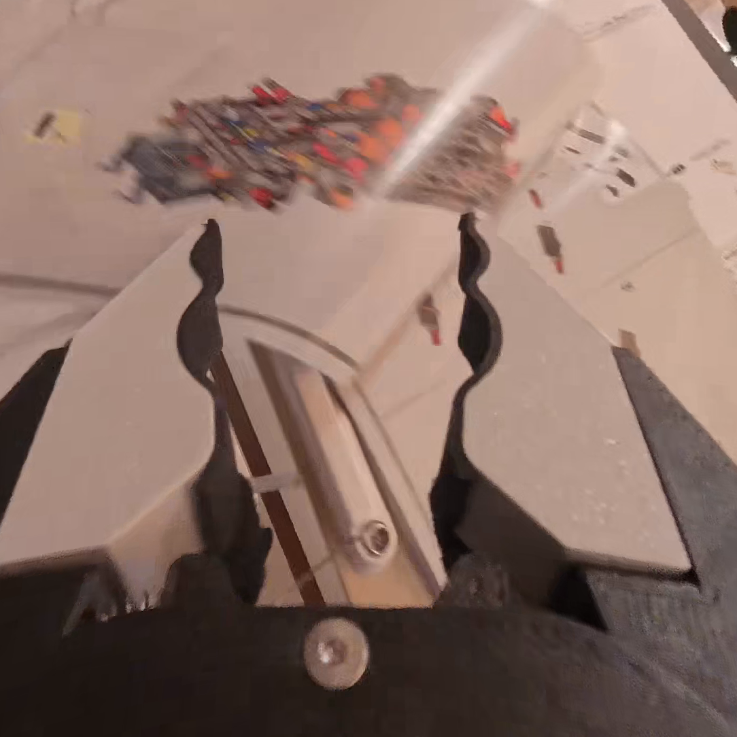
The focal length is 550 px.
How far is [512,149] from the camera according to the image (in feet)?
0.70

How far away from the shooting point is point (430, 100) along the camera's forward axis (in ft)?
0.65

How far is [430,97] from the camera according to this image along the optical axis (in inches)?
7.82

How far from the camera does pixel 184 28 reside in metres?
0.19

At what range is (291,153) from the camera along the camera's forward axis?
0.18 meters

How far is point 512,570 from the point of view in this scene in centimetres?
7.5

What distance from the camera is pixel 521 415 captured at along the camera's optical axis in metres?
0.08

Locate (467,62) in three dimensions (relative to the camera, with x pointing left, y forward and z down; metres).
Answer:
(-0.041, 0.207, -0.126)

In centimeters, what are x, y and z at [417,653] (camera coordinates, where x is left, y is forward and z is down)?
(-0.4, 5.5, 2.5)

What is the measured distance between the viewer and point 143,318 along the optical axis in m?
0.09

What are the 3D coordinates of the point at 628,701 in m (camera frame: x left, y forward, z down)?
(-0.022, 0.053, 0.027)

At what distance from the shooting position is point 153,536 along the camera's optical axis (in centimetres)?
6.8
